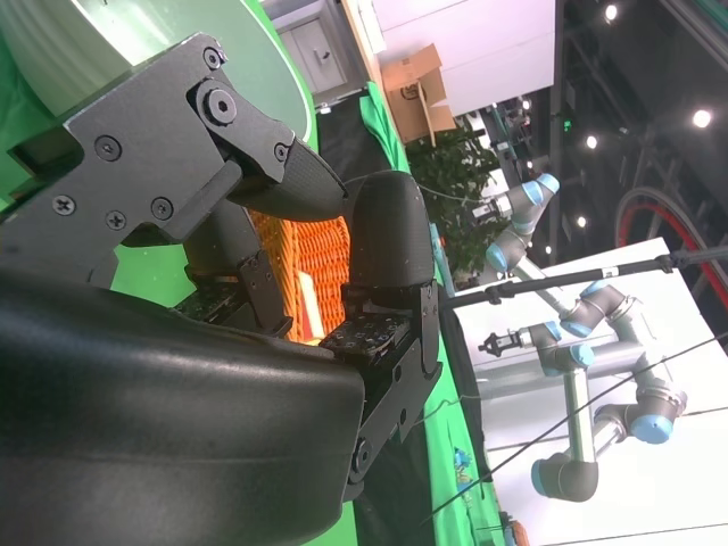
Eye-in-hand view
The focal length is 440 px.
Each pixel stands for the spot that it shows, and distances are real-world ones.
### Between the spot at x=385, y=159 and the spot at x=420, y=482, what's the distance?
About 0.84 metres

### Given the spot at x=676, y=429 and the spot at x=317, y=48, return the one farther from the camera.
The spot at x=317, y=48

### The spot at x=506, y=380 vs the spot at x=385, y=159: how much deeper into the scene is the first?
About 0.48 metres

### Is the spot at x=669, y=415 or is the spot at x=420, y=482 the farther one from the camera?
The spot at x=669, y=415

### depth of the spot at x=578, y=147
About 5.97 metres

